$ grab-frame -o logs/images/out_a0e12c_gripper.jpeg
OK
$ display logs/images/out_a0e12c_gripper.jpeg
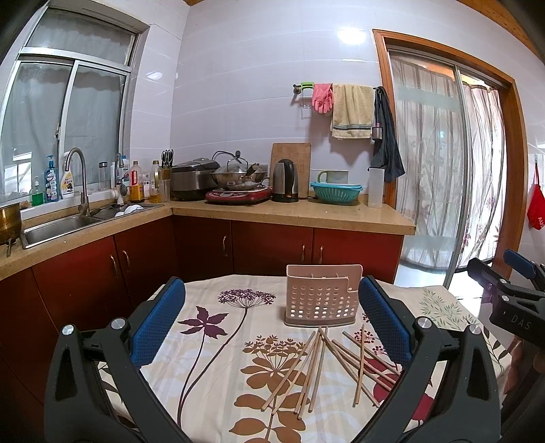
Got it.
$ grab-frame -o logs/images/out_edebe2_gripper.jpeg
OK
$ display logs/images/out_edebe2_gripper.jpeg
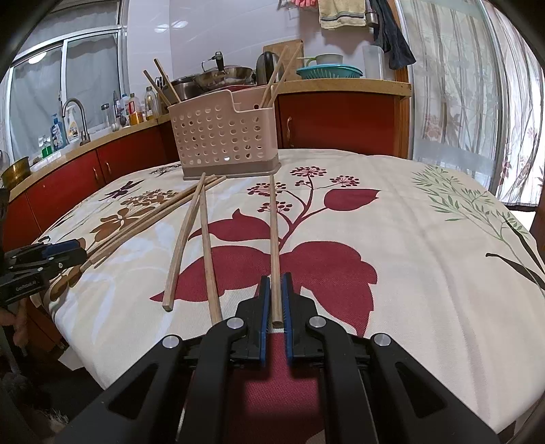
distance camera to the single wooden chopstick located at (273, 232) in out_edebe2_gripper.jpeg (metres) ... 0.178
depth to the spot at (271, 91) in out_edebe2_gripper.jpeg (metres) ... 0.279
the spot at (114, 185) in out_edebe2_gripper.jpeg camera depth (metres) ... 0.471
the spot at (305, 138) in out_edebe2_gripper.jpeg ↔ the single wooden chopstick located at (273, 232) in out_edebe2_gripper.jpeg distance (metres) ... 0.525
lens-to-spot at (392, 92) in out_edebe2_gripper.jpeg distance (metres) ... 0.386
